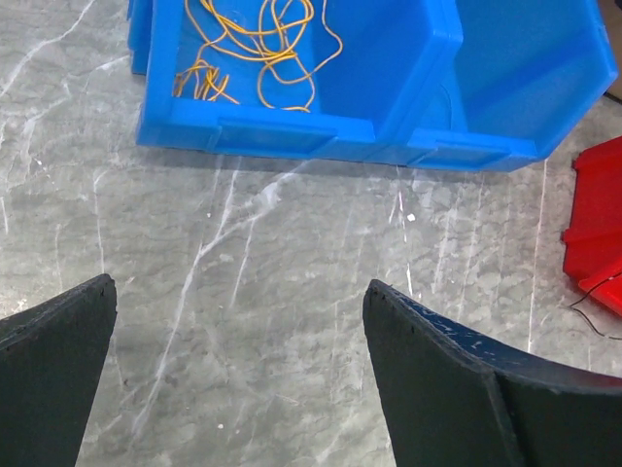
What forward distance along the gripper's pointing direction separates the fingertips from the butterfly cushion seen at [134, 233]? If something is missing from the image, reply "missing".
missing
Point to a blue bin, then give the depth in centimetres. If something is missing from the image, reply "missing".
[313, 136], 25.0 centimeters
